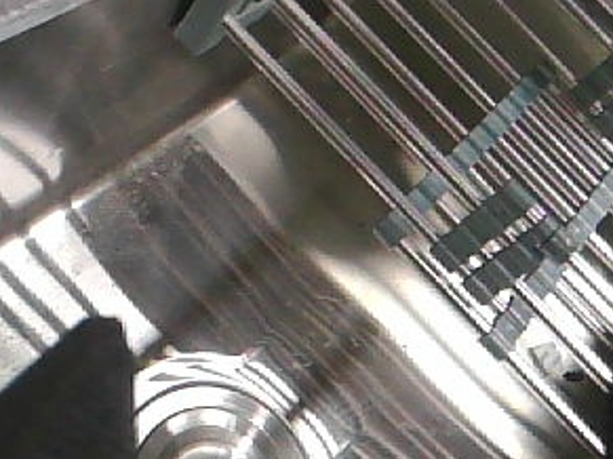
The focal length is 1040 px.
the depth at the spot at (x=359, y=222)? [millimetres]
Relative to the camera, the spot at (x=359, y=222) sits at a depth of 597 mm.
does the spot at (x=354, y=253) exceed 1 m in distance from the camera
no
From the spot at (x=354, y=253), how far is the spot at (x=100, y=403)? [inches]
A straight line from the spot at (x=354, y=253) to the spot at (x=100, y=403) would be 19.2 in long.
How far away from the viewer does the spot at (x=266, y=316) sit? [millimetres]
The distance from the camera to the spot at (x=266, y=316) is 556 mm.
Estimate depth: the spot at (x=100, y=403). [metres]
Along the camera's viewing axis, the spot at (x=100, y=403) is 0.102 m out.
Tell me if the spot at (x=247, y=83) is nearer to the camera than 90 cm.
yes
